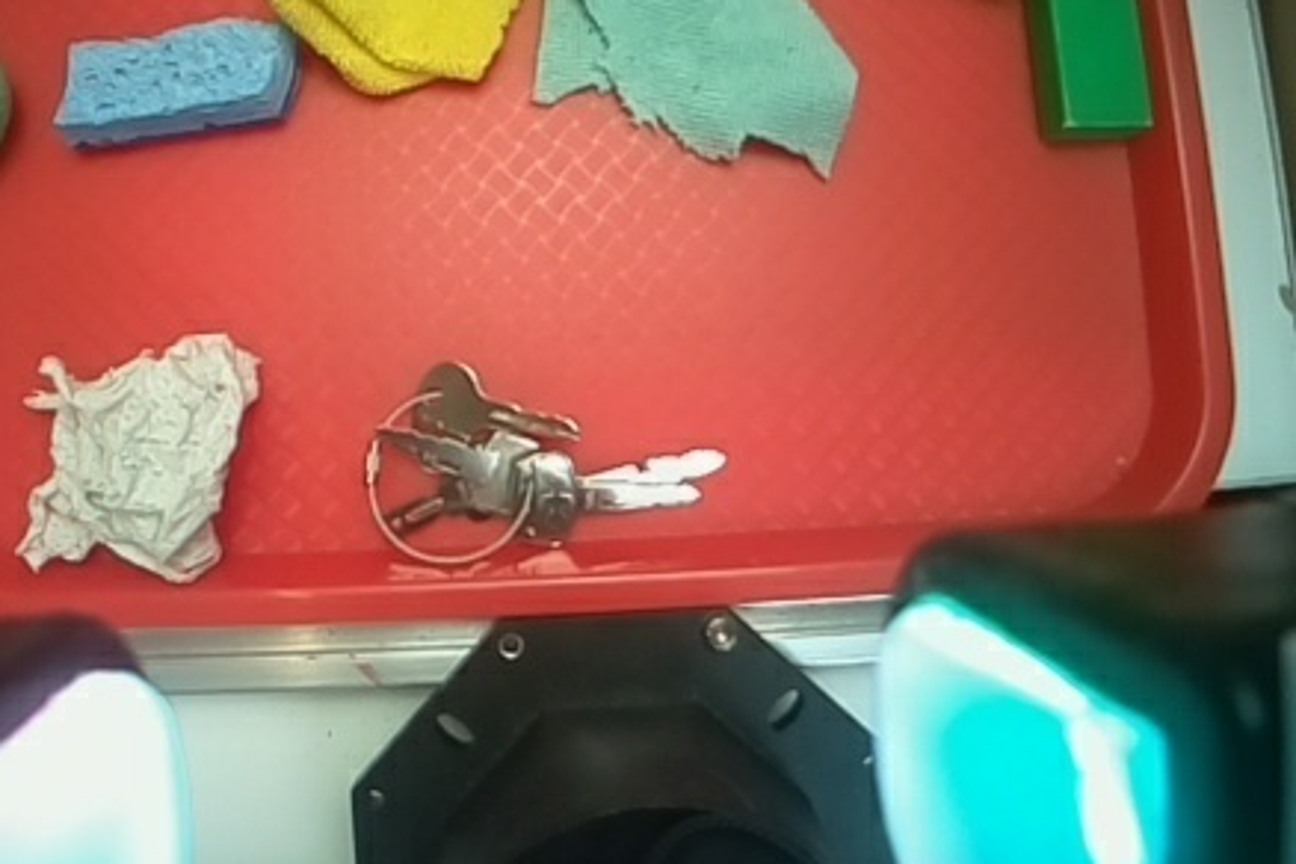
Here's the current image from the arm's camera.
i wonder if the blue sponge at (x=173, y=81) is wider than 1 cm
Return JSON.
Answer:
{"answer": true}
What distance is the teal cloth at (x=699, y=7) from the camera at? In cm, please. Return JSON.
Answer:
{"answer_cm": 29.1}
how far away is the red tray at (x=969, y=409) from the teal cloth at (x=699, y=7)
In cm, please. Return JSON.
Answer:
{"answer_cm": 14.5}
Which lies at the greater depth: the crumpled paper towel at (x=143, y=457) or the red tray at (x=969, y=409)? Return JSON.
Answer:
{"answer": "red tray"}
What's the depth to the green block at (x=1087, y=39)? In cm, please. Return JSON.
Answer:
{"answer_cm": 28.5}
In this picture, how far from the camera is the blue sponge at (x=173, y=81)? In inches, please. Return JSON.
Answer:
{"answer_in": 10.8}
